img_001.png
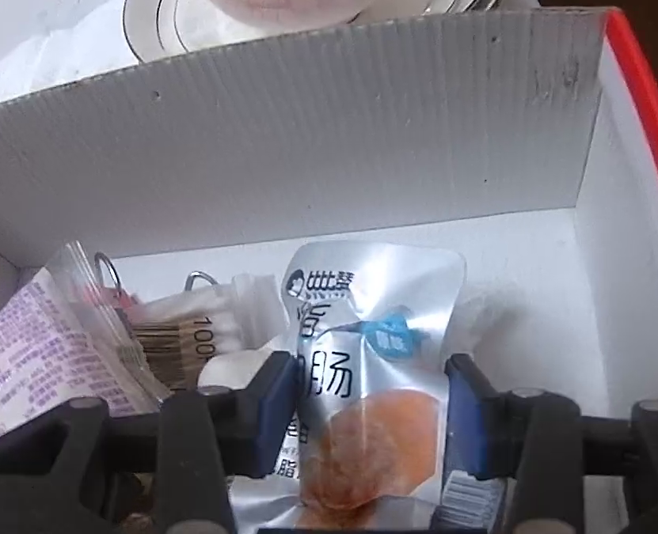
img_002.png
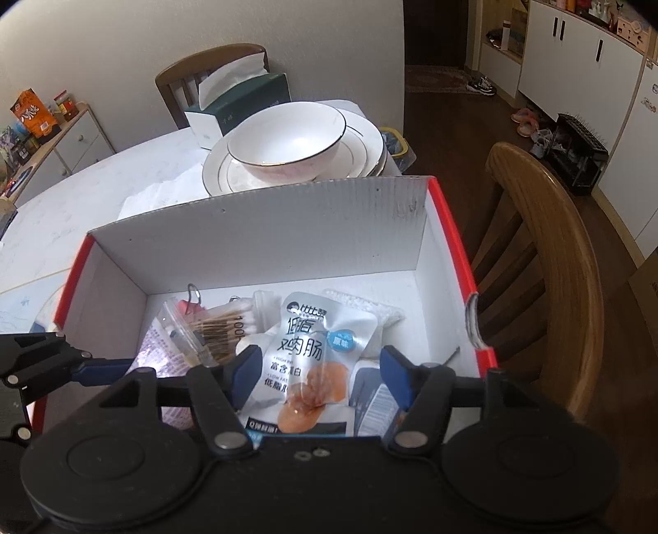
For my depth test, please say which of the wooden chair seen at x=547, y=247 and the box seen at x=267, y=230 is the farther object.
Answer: The wooden chair.
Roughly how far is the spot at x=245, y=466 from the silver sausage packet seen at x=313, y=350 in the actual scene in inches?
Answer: 5.7 inches.
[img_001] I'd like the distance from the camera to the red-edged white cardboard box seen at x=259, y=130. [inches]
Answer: 7.6 inches.
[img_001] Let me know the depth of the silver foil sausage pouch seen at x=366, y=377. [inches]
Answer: 5.4 inches.
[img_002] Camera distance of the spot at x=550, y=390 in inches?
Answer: 8.0 inches.
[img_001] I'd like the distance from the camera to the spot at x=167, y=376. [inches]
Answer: 7.6 inches.
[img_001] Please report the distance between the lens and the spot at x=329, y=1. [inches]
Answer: 8.7 inches.
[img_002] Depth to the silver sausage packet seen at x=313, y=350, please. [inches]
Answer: 7.5 inches.
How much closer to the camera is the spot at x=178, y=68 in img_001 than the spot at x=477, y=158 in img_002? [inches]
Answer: 50.6 inches.
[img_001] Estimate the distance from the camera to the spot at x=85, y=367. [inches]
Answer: 5.5 inches.
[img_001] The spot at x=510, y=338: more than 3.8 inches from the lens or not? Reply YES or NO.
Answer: YES.
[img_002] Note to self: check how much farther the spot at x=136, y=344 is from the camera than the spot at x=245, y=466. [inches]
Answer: 8.3 inches.
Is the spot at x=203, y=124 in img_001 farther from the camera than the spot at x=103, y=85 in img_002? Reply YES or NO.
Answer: NO.
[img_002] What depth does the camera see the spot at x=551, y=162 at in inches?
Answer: 54.9 inches.
